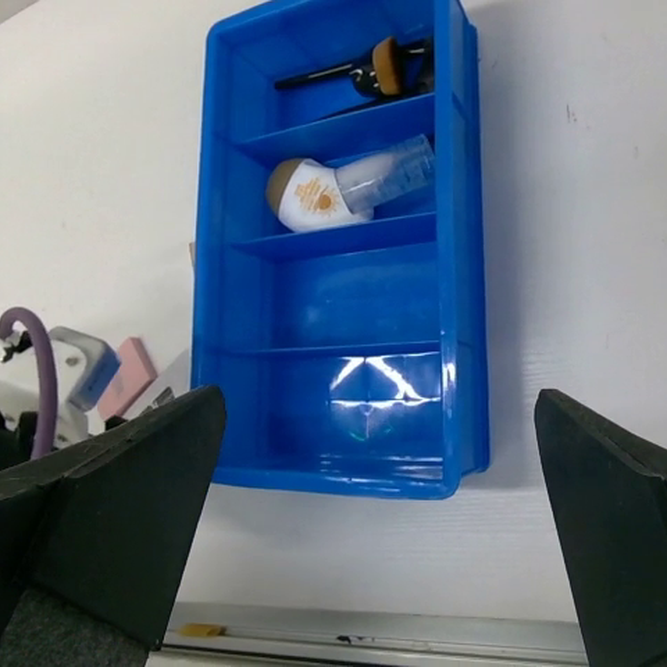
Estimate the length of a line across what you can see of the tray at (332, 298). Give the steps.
True size: about 20.5 cm
Opposite edges: (198, 250), (482, 250)
Size in pixels = 482 - 198 = 284 px
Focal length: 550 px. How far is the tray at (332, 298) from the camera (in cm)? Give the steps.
Distance from the camera = focal length * true size / size in pixels = 550 * 20.5 / 284 = 39.7 cm
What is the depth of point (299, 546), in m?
0.428
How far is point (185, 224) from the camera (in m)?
0.517
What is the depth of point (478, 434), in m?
0.363
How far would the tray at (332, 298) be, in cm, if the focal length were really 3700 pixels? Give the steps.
Distance from the camera = focal length * true size / size in pixels = 3700 * 20.5 / 284 = 267.1 cm
